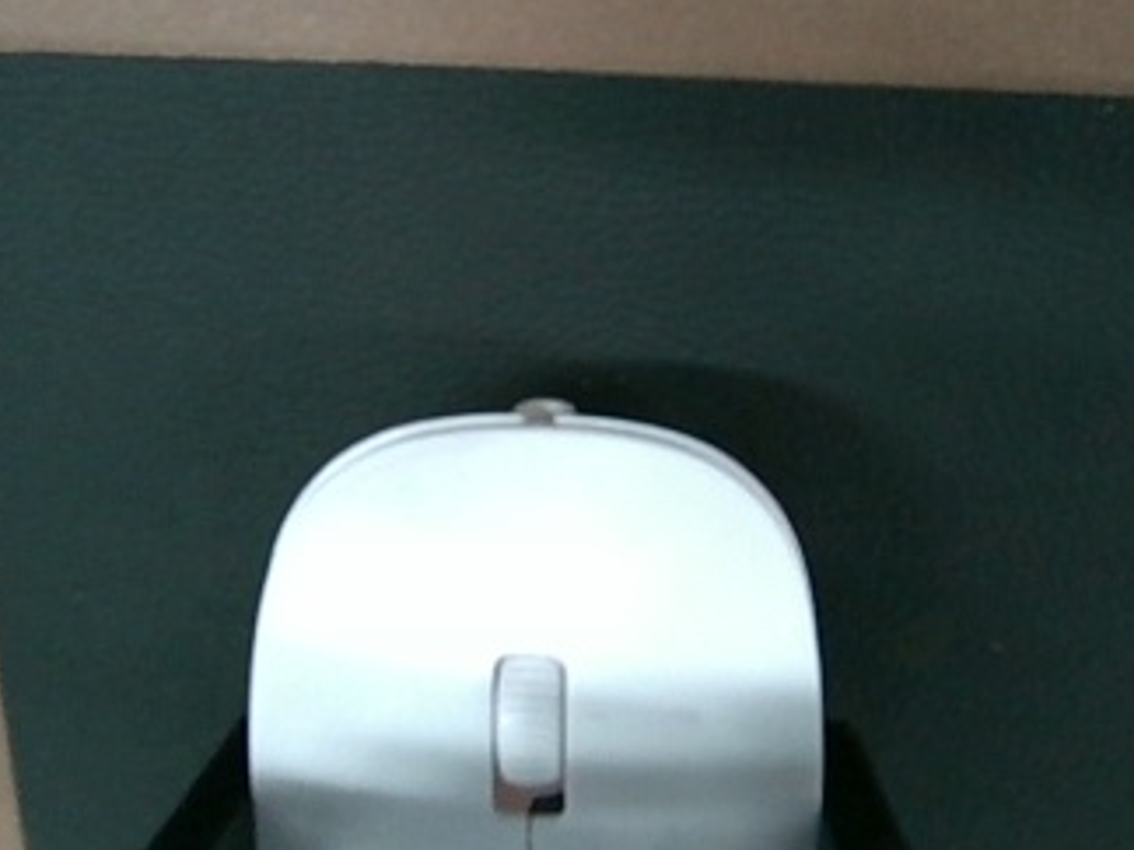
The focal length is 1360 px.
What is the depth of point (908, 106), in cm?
14.4
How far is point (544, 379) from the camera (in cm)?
15.8
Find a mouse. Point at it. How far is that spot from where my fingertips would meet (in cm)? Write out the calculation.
Where the fingertips would meet: at (545, 831), depth ~ 16.4 cm
Mouse: at (537, 662), depth ~ 12.5 cm
Ahead = object depth - fingertip depth = 12.5 - 16.4 = -3.9 cm
Right of the fingertips ~ 0.2 cm
Down from the fingertips ~ -3.0 cm
Total distance = sqrt(ahead**2 + right**2 + down**2) = sqrt((-3.9)**2 + 0.2**2 + (-3.0)**2) = 4.9 cm
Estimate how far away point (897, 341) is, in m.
0.15
